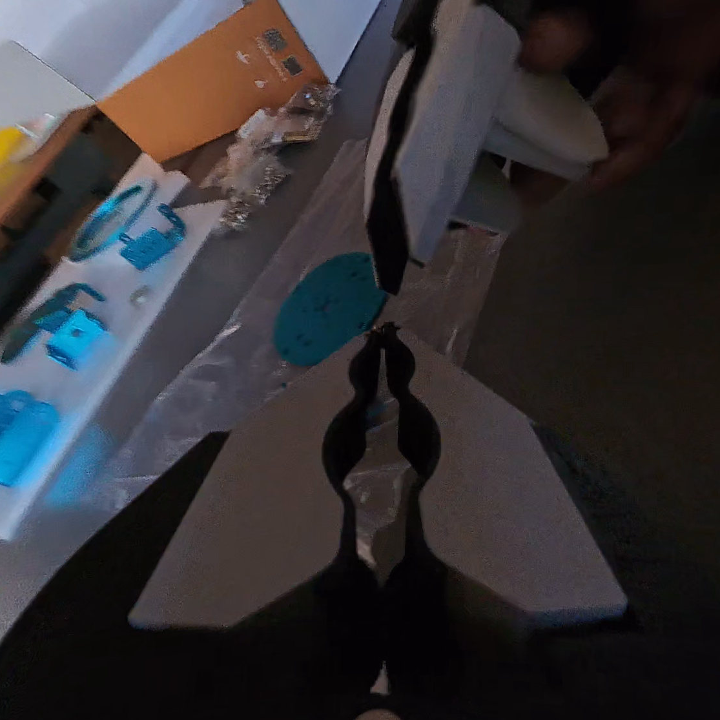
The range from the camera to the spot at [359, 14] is 52 cm.
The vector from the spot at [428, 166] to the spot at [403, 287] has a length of 15 cm.
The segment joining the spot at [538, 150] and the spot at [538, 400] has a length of 9 cm.
